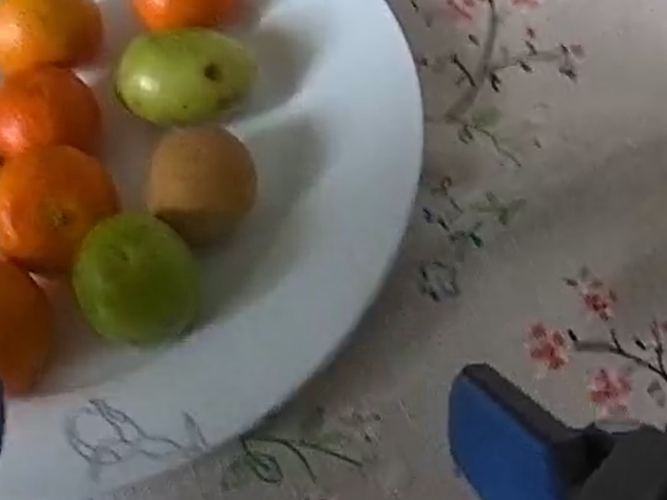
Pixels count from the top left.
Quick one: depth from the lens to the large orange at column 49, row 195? about 21.7cm
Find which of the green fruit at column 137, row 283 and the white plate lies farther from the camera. the white plate
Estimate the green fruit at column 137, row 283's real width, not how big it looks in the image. about 2.9cm
